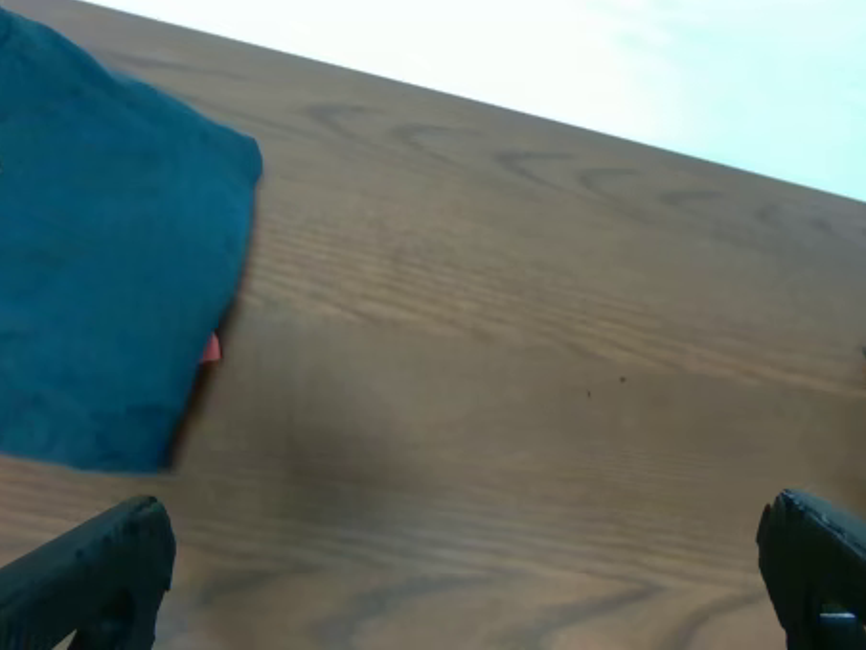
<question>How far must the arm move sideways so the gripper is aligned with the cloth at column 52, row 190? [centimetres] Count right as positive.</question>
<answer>-24.4</answer>
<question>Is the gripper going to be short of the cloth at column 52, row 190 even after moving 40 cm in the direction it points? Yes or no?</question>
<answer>No</answer>
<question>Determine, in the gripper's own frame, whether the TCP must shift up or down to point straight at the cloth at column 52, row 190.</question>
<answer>down</answer>
